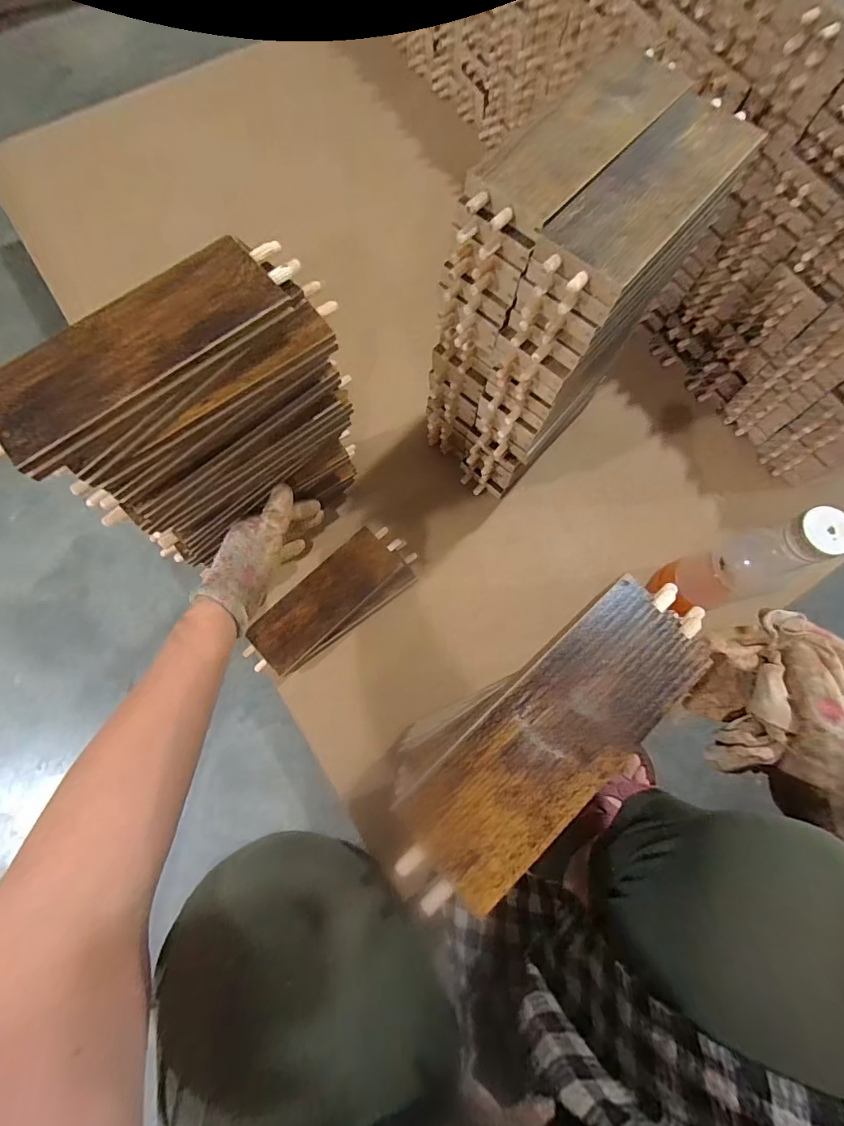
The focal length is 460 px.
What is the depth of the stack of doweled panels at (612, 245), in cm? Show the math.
Edges: (676, 71), (428, 438)
True size ≈ 43.0 cm
Size in pixels = sqrt((676 - 428)^2 + (438 - 71)^2) = 443 px
Depth = focal length * true size / size in pixels = 460 * 43.0 / 443 = 44.7 cm
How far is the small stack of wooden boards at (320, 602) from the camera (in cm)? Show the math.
Edges: (264, 666), (398, 549)
True size ≈ 19.9 cm
Size in pixels = sqrt((398 - 264)^2 + (666 - 549)^2) = 178 px
Depth = focal length * true size / size in pixels = 460 * 19.9 / 178 = 51.4 cm
